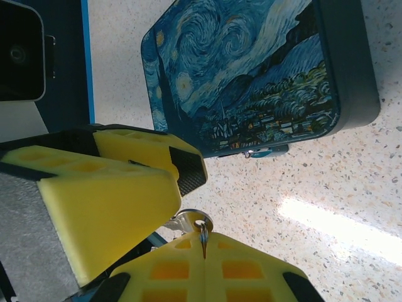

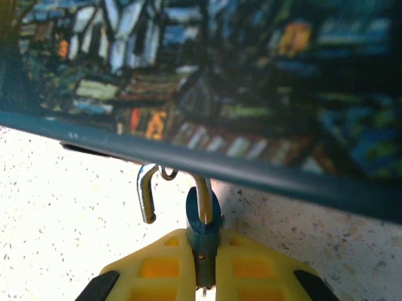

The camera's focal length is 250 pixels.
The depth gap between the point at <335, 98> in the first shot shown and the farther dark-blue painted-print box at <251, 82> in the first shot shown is 1.4 in.
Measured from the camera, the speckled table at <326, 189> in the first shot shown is 7.8 in away.
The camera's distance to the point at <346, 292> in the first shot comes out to 7.7 in.
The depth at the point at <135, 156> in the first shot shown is 4.7 in.
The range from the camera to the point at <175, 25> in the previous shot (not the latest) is 7.8 in.
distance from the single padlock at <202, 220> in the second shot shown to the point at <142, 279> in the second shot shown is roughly 0.9 in
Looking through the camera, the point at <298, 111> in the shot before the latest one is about 5.1 in away.
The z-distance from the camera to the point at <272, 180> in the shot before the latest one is 9.4 in.
